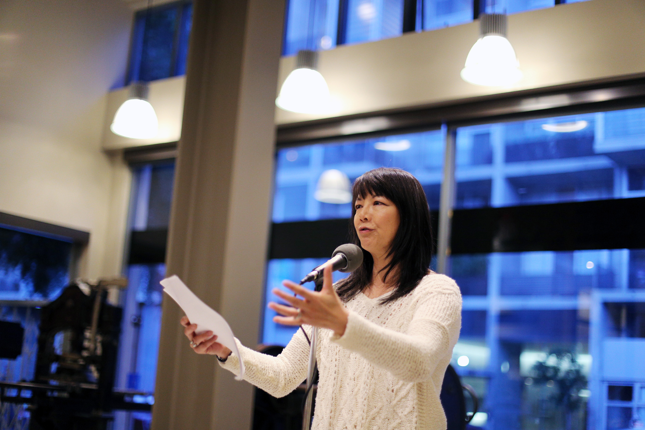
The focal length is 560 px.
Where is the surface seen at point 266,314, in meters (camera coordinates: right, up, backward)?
(-0.49, -0.87, -4.91)

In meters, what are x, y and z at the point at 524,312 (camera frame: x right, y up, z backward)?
(1.37, -0.66, -3.81)

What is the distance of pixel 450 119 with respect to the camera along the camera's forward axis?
4.19 m

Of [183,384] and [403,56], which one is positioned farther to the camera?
[403,56]

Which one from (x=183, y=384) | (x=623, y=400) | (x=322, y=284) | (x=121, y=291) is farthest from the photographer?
(x=121, y=291)

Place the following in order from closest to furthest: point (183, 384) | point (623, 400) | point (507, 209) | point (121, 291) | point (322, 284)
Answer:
1. point (322, 284)
2. point (183, 384)
3. point (623, 400)
4. point (507, 209)
5. point (121, 291)

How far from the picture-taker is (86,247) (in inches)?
202

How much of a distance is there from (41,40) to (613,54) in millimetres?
3661

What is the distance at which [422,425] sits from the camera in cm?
144

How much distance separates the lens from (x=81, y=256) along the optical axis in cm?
507

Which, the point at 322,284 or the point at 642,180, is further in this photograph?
the point at 642,180

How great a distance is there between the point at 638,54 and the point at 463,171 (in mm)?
1347

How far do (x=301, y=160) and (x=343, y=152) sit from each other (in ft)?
1.34

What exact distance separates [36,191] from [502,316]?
3.36 m

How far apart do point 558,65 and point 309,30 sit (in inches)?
89.1

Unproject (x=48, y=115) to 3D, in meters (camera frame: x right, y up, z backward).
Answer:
(-1.90, 0.69, -3.90)

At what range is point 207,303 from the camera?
2.67 meters

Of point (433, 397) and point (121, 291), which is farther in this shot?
point (121, 291)

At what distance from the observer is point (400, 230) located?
166 cm

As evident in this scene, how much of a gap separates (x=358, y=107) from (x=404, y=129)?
410 mm

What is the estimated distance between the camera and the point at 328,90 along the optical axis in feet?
15.0

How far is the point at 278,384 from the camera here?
168 cm

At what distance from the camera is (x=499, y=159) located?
13.4 ft
